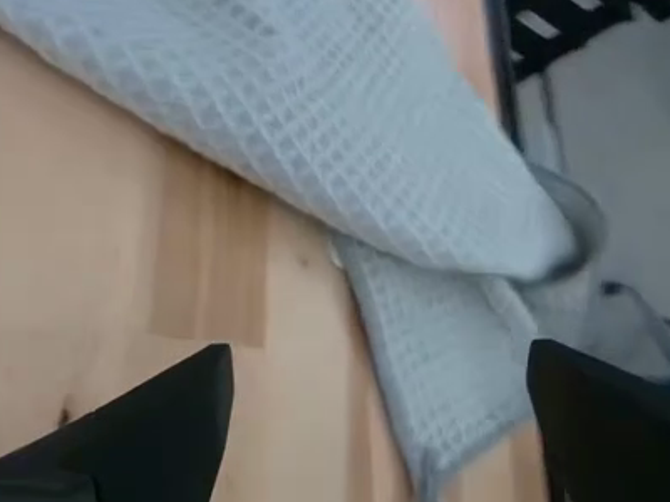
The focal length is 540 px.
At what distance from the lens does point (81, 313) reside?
144 millimetres

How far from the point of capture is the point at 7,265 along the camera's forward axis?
13.8cm

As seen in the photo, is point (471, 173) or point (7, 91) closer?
point (7, 91)

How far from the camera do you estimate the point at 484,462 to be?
21.4 centimetres

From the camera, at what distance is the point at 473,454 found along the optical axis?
0.212 m

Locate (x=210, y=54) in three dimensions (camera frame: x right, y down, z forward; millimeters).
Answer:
(-41, -65, 180)

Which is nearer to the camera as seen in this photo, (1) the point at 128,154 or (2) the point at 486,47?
(1) the point at 128,154

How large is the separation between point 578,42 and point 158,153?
1.631 ft

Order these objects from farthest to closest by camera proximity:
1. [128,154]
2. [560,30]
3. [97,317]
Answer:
[560,30] > [128,154] > [97,317]

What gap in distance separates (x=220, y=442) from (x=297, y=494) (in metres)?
0.080

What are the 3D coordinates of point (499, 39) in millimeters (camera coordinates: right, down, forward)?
(101, -129, 336)

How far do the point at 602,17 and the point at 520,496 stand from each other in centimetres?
46.1

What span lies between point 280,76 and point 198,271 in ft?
0.243

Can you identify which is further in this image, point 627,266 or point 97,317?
point 627,266

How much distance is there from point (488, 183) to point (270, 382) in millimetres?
130

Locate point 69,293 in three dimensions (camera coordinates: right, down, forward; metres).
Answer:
(-0.072, 0.012, 0.144)

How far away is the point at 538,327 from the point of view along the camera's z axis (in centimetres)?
25.8

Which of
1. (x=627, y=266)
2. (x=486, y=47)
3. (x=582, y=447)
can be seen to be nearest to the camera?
(x=582, y=447)

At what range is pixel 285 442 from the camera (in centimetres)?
16.7

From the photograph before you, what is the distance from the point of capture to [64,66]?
6.31 inches

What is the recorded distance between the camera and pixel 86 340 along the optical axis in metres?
0.143

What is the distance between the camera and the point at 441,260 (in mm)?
206

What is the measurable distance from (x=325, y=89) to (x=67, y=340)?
0.121m
